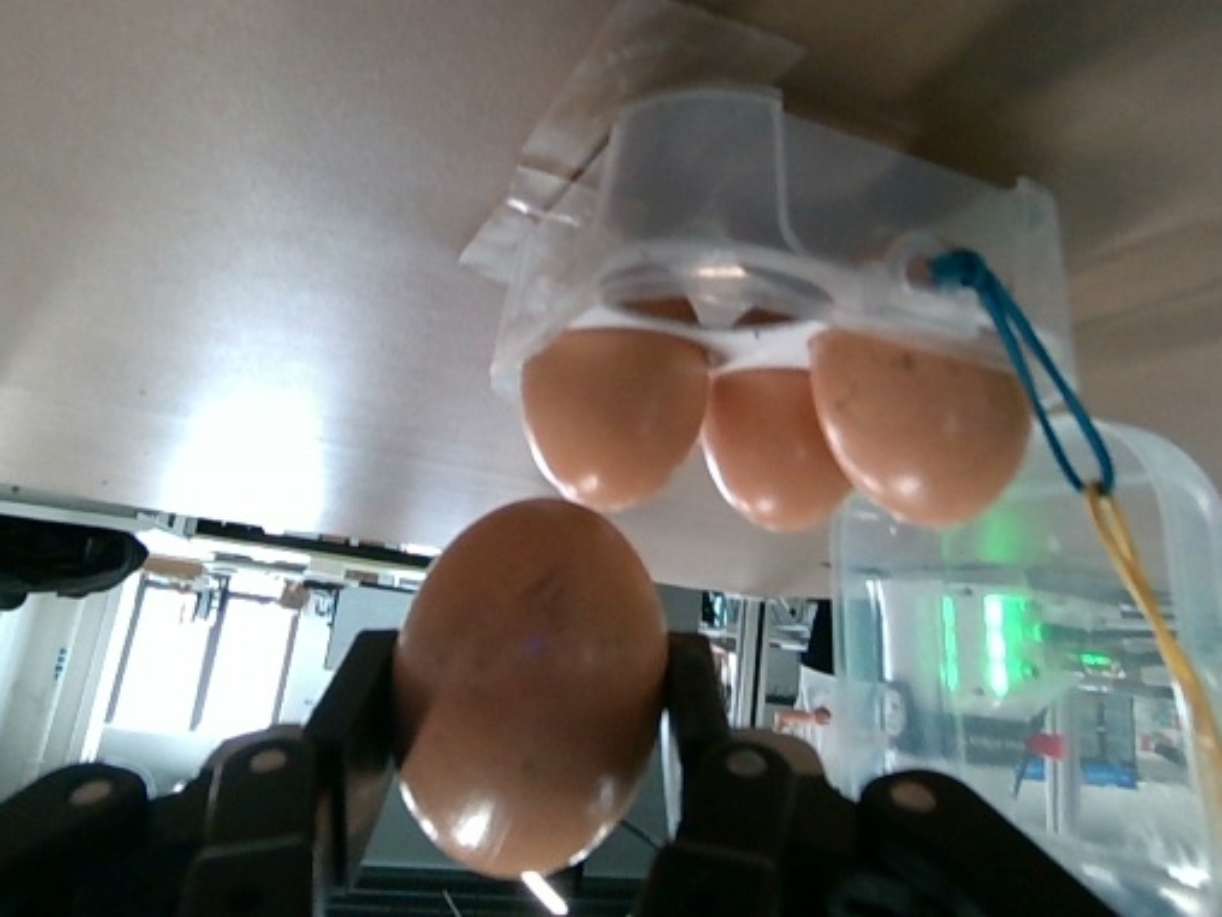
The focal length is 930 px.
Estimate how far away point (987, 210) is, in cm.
17.2
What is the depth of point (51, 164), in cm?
22.3
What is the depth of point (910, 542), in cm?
22.7
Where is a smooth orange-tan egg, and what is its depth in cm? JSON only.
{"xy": [530, 653], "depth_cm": 13.7}
